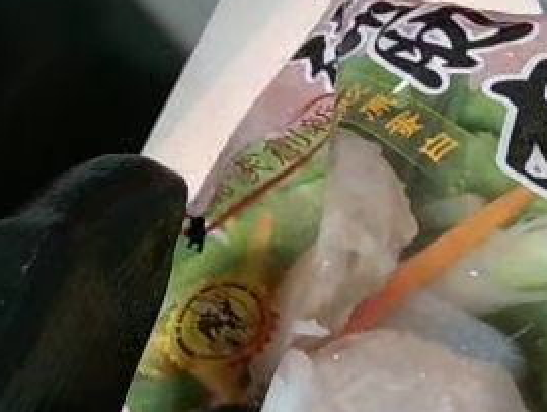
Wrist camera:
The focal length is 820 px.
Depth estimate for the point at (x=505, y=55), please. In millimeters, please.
114 mm
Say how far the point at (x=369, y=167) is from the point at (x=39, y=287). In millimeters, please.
55 mm
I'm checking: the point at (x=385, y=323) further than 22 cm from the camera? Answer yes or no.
no
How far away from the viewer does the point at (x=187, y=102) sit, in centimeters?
34.5 cm
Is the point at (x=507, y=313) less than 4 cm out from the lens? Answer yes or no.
no
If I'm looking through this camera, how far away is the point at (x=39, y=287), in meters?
0.070 m
